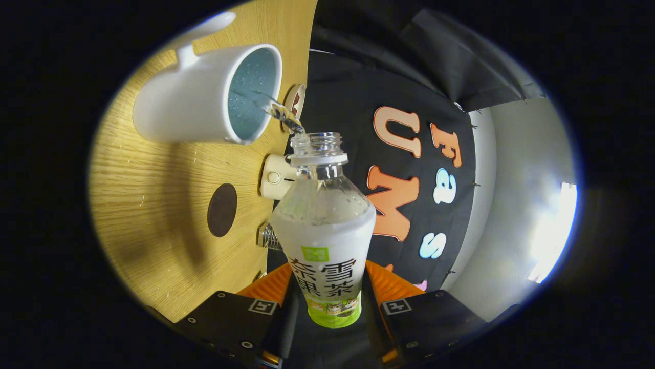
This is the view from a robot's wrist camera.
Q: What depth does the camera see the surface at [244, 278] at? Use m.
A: 0.351 metres
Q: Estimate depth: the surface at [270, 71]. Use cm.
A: 8.0 centimetres
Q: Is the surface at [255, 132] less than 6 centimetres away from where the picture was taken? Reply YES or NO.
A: NO
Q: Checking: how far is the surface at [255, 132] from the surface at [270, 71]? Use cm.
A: 5.3 centimetres
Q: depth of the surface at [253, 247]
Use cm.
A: 40.7 centimetres
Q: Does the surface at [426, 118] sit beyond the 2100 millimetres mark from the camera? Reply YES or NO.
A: NO
